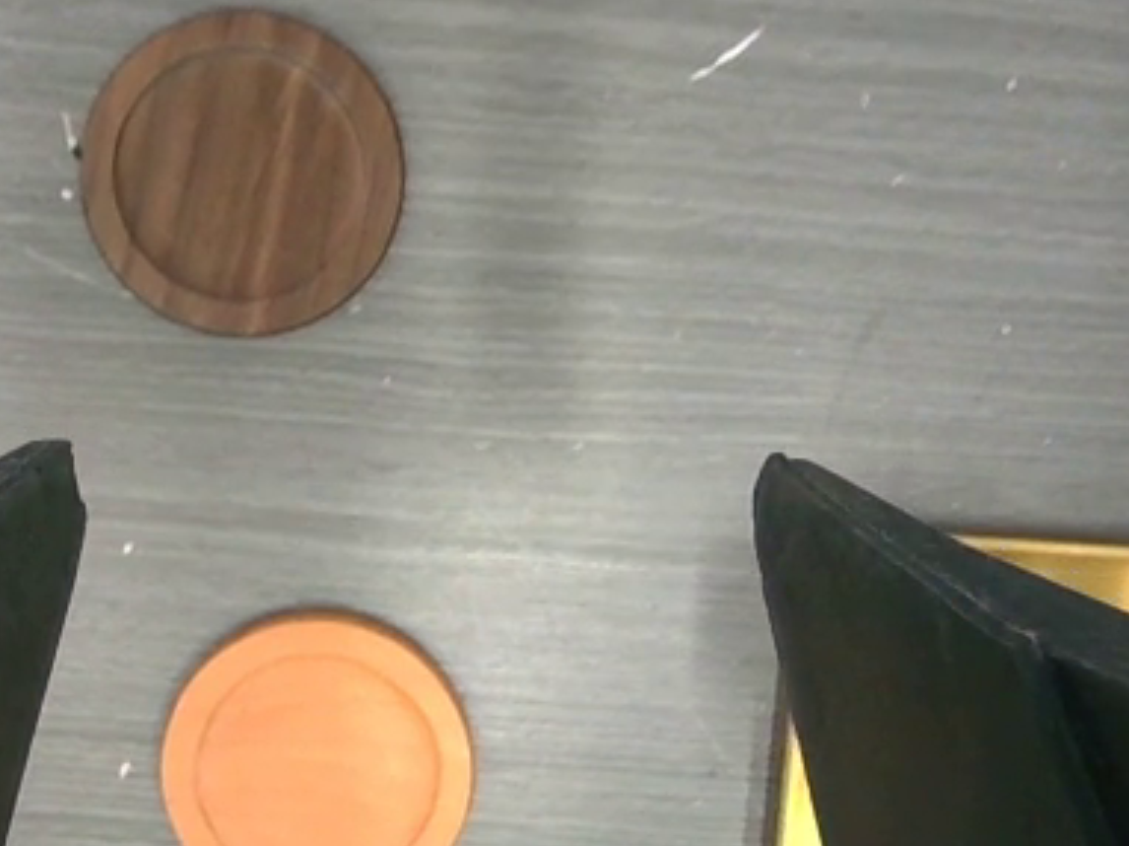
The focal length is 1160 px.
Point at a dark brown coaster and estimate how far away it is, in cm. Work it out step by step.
Pixel: (243, 158)
Edges: (242, 10), (242, 332)
Size in the image = 332 − 10 = 322 px
Physical size ≈ 8.8 cm
Distance = focal length × physical size ÷ size in the image = 1160 × 8.8 ÷ 322 = 31.7 cm
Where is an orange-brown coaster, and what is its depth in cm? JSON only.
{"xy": [317, 749], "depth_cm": 33.0}
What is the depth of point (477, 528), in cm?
33.4
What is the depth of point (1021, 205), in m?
0.333
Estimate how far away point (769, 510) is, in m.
0.144
